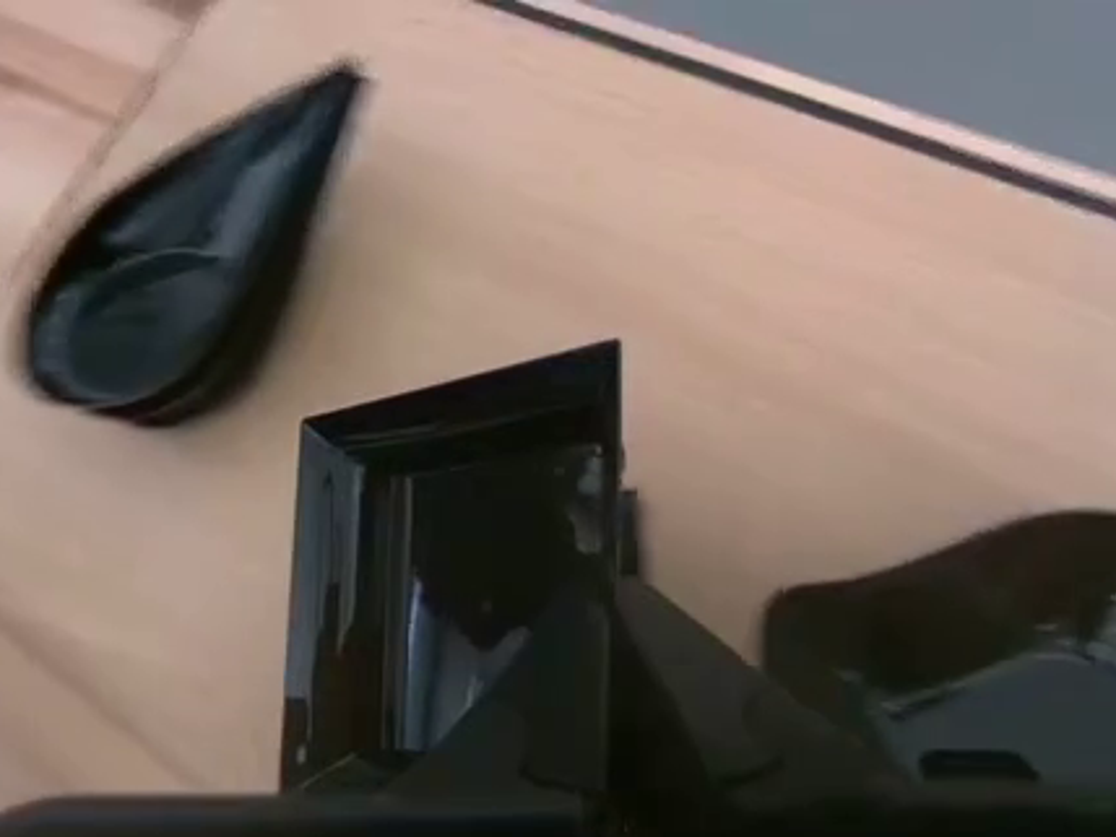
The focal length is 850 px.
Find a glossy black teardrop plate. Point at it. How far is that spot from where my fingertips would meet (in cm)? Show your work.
Where the fingertips would meet: at (610, 618), depth: about 10.9 cm
Glossy black teardrop plate: at (165, 287), depth: about 18.7 cm
Forward = object depth - fingertip depth = 18.7 - 10.9 = 7.8 cm
Right of the fingertips: about -9.1 cm
Down from the fingertips: about -6.0 cm
Straight-line distance = sqrt(forward^2 + right^2 + down^2) = sqrt(7.8^2 + (-9.1)^2 + (-6.0)^2) = 13.4 cm
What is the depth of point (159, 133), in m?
0.239
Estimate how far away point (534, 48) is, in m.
0.217
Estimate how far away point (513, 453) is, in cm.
13.2
